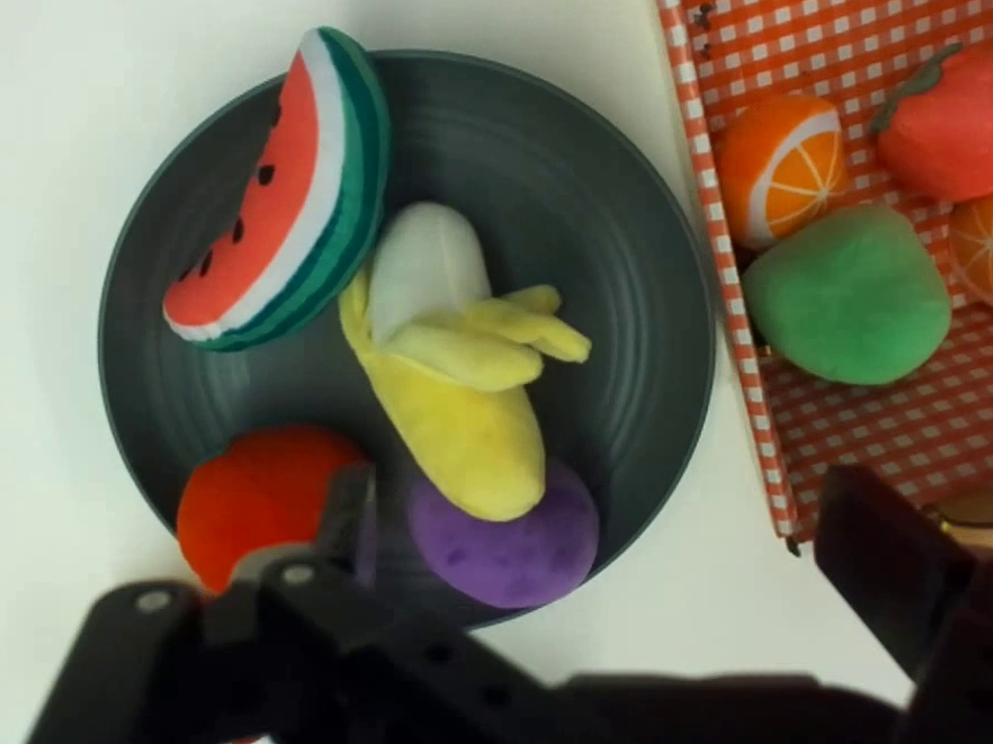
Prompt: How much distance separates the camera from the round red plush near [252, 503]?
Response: 0.317 metres.

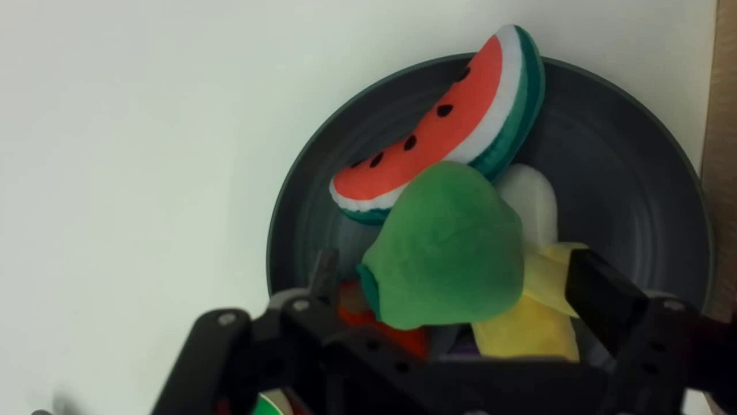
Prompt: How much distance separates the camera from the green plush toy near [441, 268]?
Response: 0.161 metres.

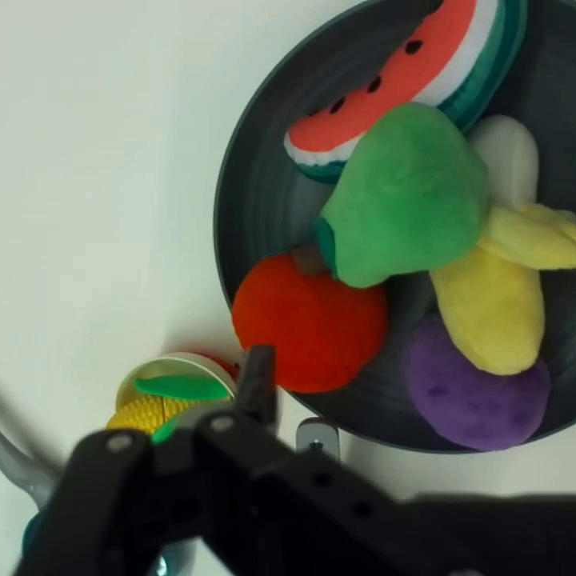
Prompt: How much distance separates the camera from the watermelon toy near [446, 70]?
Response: 0.248 metres.

